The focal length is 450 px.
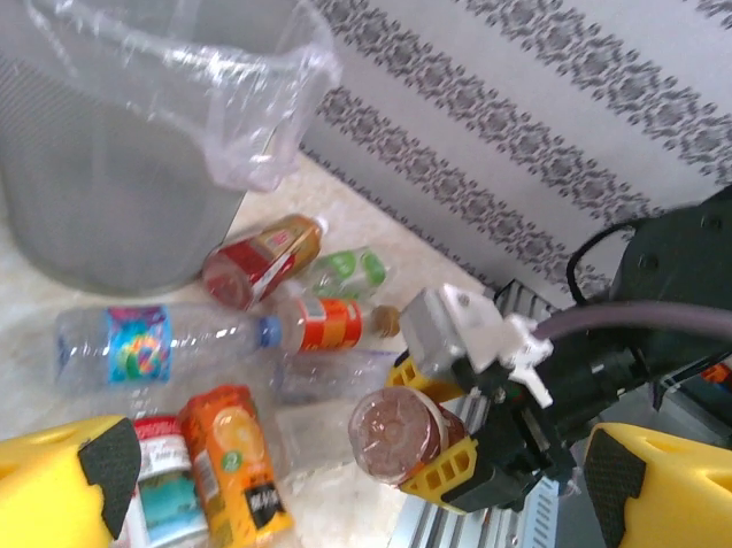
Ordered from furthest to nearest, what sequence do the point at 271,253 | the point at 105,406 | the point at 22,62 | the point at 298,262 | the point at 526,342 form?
the point at 298,262 → the point at 271,253 → the point at 105,406 → the point at 22,62 → the point at 526,342

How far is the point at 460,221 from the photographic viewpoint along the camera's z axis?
79.8cm

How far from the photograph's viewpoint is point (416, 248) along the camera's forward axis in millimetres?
739

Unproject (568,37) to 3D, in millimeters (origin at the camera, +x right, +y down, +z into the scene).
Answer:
(268, -313, 600)

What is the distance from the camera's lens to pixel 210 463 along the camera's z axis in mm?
340

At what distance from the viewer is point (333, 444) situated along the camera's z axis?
1.474 ft

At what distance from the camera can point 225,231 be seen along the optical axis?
0.48 metres

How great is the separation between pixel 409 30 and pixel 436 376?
61.7 cm

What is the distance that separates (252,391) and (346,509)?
143mm

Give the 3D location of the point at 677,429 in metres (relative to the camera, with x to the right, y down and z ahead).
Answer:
(0.492, 0.245, 0.714)

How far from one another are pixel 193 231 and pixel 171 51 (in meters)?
0.19

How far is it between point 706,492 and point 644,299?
13.2cm

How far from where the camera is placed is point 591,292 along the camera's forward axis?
2.509 feet

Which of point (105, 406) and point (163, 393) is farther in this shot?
point (163, 393)

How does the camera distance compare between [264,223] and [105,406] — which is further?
[264,223]

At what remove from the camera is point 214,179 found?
0.33 meters

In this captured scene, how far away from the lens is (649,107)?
60.3 centimetres

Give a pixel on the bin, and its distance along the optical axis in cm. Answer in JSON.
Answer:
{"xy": [102, 193], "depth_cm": 34.6}
